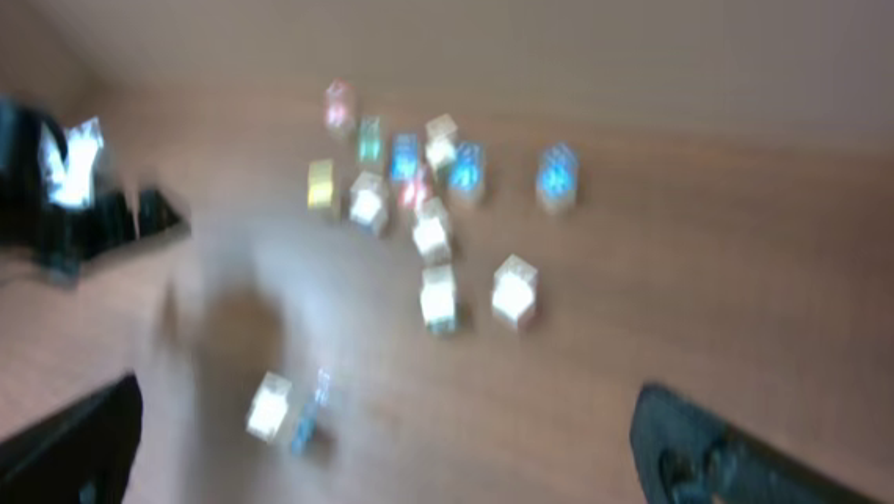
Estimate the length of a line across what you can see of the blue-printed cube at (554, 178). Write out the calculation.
True size ≈ 3.8 cm
Edge pixels: (537, 178), (576, 178)
Size in pixels = 576 - 537 = 39 px
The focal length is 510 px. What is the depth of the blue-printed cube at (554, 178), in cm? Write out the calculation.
Depth = focal length · true size / size in pixels = 510 · 3.8 / 39 = 49.7 cm
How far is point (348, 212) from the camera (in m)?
0.600
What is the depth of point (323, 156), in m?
0.661
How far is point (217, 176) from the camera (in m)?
0.695
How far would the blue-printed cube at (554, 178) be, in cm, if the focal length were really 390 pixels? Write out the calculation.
Depth = focal length · true size / size in pixels = 390 · 3.8 / 39 = 38.0 cm
